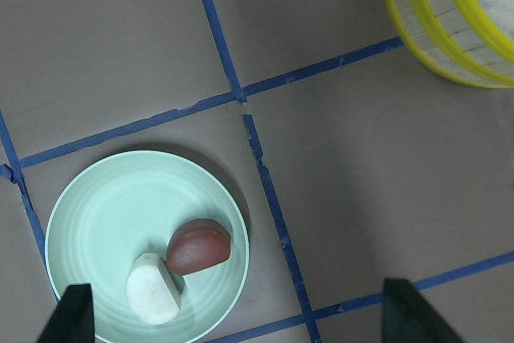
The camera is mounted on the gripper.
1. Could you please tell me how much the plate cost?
Can't tell from the photo.
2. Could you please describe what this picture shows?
A pale green plate holding a reddish-brown rounded item and a white rounded item sits on a grey surface marked with blue lines, with part of a yellow and whitish striped object at the top right and dark gripper fingers at the bottom corners.
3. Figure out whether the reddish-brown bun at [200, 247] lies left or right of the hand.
left
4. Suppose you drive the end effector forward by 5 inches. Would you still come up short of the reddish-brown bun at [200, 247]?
yep
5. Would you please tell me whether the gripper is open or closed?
It is open.
